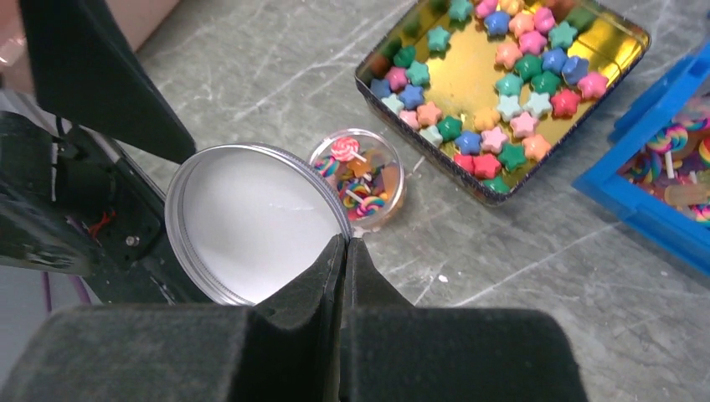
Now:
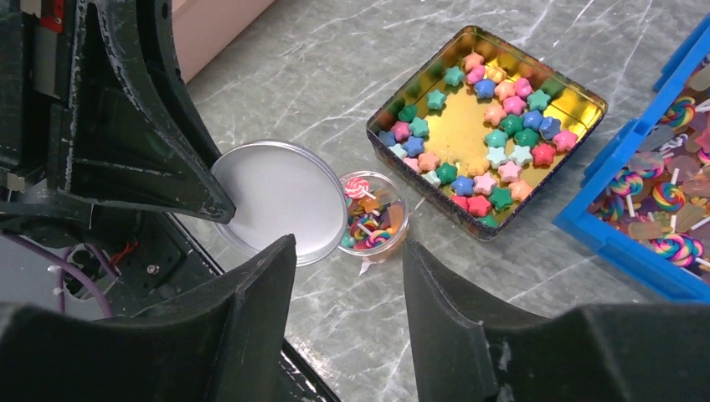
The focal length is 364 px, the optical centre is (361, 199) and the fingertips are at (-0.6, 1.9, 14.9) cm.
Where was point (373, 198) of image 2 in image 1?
[364, 161]
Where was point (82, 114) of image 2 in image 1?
out of view
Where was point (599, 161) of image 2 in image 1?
[637, 111]
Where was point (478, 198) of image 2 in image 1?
[486, 156]
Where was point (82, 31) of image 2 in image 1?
out of view
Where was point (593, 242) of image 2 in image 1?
[620, 209]
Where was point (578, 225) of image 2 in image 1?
[604, 191]
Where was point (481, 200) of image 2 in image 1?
[490, 159]
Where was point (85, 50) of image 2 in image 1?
out of view
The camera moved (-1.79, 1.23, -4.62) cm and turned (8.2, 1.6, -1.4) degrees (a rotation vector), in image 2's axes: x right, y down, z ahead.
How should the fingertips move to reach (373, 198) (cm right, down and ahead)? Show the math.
Same point in image 1: (364, 161)
Lens distortion: small
Without the rotation = (364, 161) rotated by (-8.2, -1.6, 1.4) degrees = (354, 213)
Shift in x = 354 - 373 = -19 px
Pixels from centre = 354 - 361 = -7 px
Depth = (focal length * move right - pixels from centre * move ahead) / shift = (364 * (-1.79) - (-7) * (-4.62)) / (-19) = (-651.56 - 32.34) / (-19) = -683.9 / (-19) = 36.0 cm
Right of the camera = (x - centre x) * depth / focal length = (373 - 361) * 36.0 / 364 = 1.2 cm
Down from the camera = (y - centre y) * depth / focal length = (198 - 199) * 36.0 / 364 = -0.1 cm
From the fingertips = (right, down, depth) - fingertips = (1.2, -0.1, 36.0) - (-0.6, 1.9, 14.9) = (1.8, -2.0, 21.1) cm
If I closed now, would that point be between the fingertips? no
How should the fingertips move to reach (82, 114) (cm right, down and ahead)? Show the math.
Same point in image 1: out of view, so can't triangulate
Estimated depth: about 16.0 cm
Right of the camera: about -12.4 cm
Down from the camera: about -3.8 cm
From the fingertips = (right, down, depth) - fingertips = (-12.4, -3.8, 16.0) - (-0.6, 1.9, 14.9) = (-11.8, -5.7, 1.1) cm
If I closed now, would that point be between the fingertips? no
